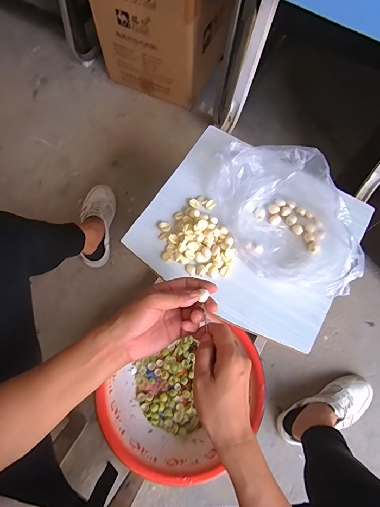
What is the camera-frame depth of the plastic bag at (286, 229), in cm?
48.5
